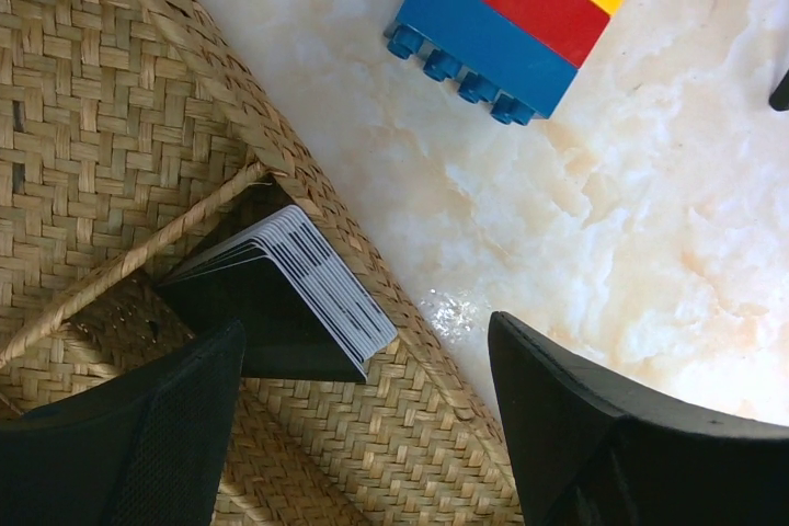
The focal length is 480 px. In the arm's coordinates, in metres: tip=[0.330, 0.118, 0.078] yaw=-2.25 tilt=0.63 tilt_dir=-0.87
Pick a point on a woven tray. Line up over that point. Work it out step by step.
Woven tray: pixel (86, 112)
Going straight down, the gripper lands at: (369, 324)
Offset right in the picture ≈ -0.100 m
Offset up in the picture ≈ 0.066 m
Picture right, in the arm's axes = (cos(yaw), sin(yaw)) = (cos(-2.25), sin(-2.25)) = (-0.628, -0.778)
Picture up, in the arm's axes = (-sin(yaw), cos(yaw)) = (0.778, -0.628)
Move = offset right × picture right + offset up × picture up = -0.100 × (-0.628, -0.778) + 0.066 × (0.778, -0.628) = (0.114, 0.036) m
Target = tip + move = (0.330, 0.118) + (0.114, 0.036) = (0.444, 0.154) m
Length of the move = √(0.114² + 0.036²) = 0.120 m
Already lined up (within 0.02 m)? 0.120 ≥ 0.02, so no
